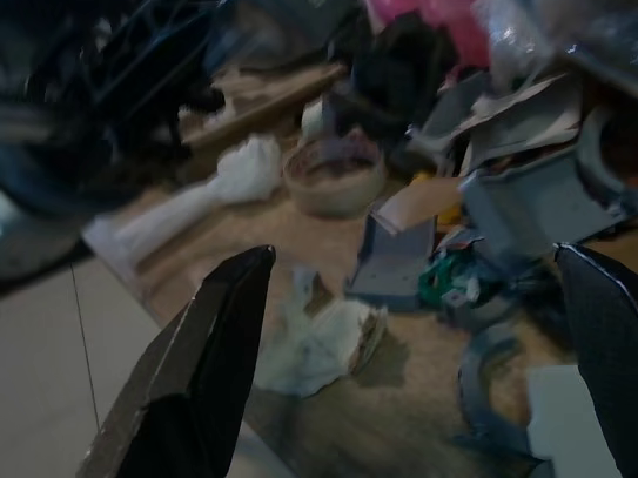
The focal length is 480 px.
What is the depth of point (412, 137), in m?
0.338
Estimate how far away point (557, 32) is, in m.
0.276
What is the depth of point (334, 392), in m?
0.219
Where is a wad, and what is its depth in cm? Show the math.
Location: (316, 335)
Opposite edges: (297, 395), (340, 297)
Apparent size = sqrt((340 - 297)^2 + (395 - 297)^2) = 107 px
Actual size ≈ 5.4 cm
Distance from the camera = focal length * actual size / apparent size = 480 * 5.4 / 107 = 24.2 cm
